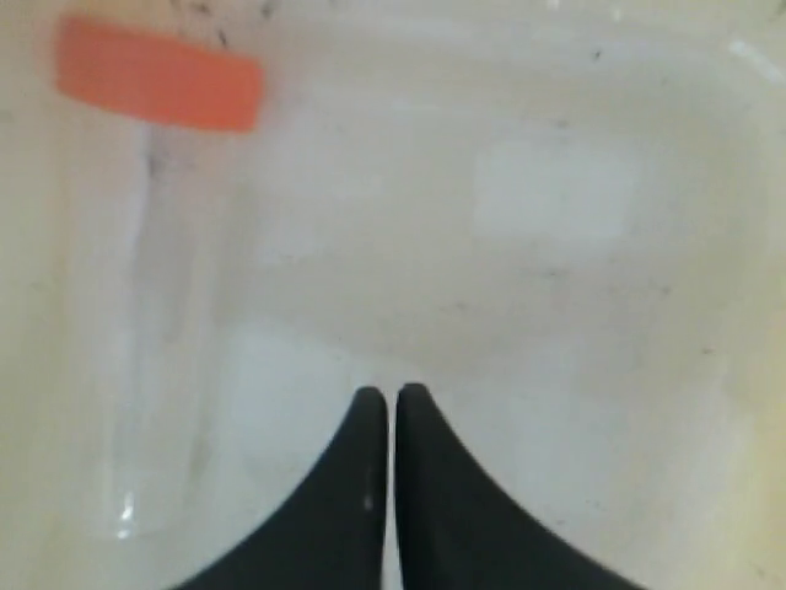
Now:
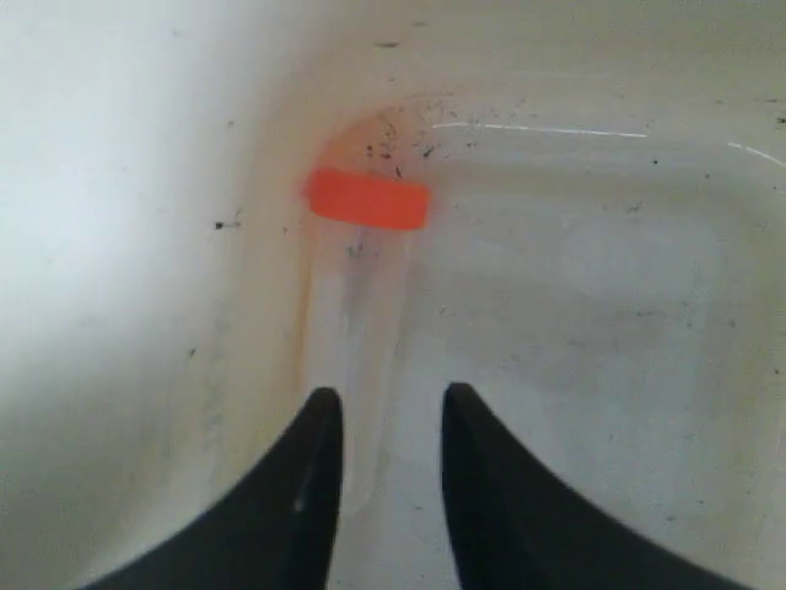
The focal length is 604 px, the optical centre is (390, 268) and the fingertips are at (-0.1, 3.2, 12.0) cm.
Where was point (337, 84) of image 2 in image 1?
out of view
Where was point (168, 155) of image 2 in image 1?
out of view
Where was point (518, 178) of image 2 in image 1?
[407, 63]
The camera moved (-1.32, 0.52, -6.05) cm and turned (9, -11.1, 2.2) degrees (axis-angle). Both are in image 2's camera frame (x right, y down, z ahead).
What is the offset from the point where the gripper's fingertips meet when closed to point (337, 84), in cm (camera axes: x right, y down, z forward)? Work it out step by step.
In image 1: out of view, so can't triangulate
Depth ~ 14.4 cm
Right of the camera = (x - centre x) * depth / focal length = (337 - 390) * 14.4 / 604 = -1.3 cm
Down from the camera = (y - centre y) * depth / focal length = (84 - 268) * 14.4 / 604 = -4.4 cm
From the fingertips = (right, down, depth) - fingertips = (-1.3, -4.4, 14.4) - (-0.1, 3.2, 12.0) = (-1.2, -7.6, 2.4) cm
Would the fingertips close on that exact spot? no
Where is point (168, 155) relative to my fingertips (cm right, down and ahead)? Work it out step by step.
In image 1: out of view, so can't triangulate
Depth ~ 11.3 cm
Right of the camera = (x - centre x) * depth / focal length = (168 - 390) * 11.3 / 604 = -4.2 cm
Down from the camera = (y - centre y) * depth / focal length = (155 - 268) * 11.3 / 604 = -2.1 cm
From the fingertips = (right, down, depth) - fingertips = (-4.2, -2.1, 11.3) - (-0.1, 3.2, 12.0) = (-4.1, -5.3, -0.7) cm
Would the fingertips close on that exact spot? no
